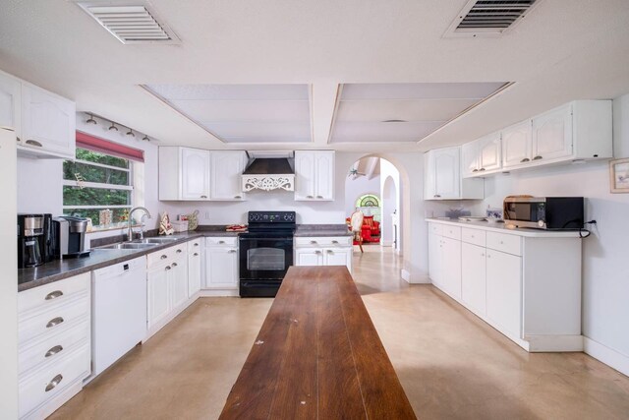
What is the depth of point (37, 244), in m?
1.960
